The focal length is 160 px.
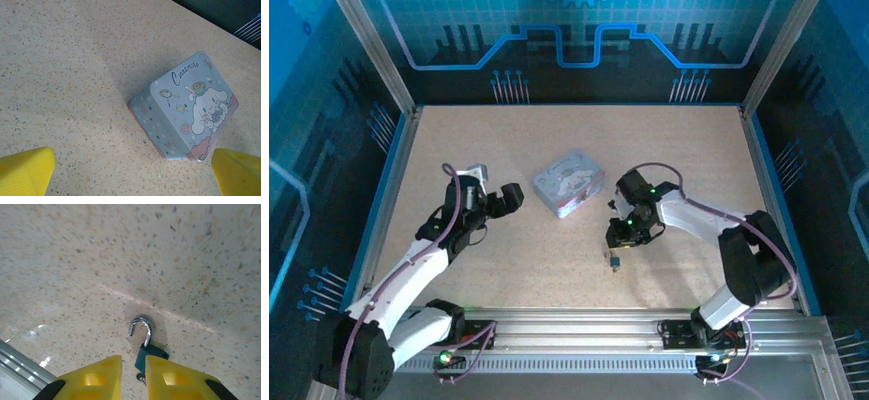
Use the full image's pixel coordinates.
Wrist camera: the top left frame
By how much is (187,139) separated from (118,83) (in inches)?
5.79

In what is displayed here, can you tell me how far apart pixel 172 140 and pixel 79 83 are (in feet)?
0.549

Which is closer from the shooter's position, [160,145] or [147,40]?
[160,145]

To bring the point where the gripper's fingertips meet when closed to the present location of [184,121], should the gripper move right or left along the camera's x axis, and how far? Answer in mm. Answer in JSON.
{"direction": "right", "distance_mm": 75}

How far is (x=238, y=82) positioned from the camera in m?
0.485

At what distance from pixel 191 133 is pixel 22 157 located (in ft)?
0.657

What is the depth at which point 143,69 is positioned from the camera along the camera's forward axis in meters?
0.324

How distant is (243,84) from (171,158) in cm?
40.2

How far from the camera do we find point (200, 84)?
0.268m

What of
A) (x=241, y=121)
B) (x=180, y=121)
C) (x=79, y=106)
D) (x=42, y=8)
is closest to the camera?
(x=180, y=121)

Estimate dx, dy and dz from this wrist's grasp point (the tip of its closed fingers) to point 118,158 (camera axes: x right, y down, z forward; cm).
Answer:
(-1.9, 5.7, 14.6)

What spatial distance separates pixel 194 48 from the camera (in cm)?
43.8

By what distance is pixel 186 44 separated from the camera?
0.429 meters

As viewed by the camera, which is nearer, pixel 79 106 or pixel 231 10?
pixel 79 106

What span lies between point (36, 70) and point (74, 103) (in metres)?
0.072

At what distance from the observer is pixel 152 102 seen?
0.219 meters

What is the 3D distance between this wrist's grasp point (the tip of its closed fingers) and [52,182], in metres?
0.155

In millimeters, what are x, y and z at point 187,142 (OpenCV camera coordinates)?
(76, 60, 212)

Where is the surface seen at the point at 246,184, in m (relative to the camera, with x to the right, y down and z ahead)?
(0.049, 0.037, 0.067)

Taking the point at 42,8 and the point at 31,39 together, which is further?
the point at 42,8

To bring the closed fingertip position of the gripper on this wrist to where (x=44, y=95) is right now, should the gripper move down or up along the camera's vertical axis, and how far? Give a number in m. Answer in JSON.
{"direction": "up", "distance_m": 0.037}

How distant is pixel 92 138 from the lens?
9.12 inches

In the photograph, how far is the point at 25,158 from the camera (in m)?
0.075

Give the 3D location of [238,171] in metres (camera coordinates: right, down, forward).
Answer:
(0.049, 0.034, 0.072)

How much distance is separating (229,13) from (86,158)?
63.3 centimetres

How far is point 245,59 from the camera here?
567mm

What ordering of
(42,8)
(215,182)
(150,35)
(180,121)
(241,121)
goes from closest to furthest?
(180,121) → (42,8) → (215,182) → (150,35) → (241,121)
